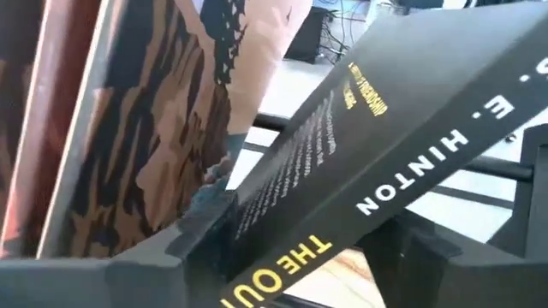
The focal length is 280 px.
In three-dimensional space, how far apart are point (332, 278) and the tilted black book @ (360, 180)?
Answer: 9.4 in
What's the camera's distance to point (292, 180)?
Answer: 3.9 in
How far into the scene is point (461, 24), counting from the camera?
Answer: 3.2 in
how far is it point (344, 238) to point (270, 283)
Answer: 1.0 in
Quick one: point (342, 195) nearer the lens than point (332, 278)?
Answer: yes
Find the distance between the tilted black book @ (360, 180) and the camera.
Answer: 2.7 in
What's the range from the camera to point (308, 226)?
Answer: 2.9 in
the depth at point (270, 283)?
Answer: 3.2 in
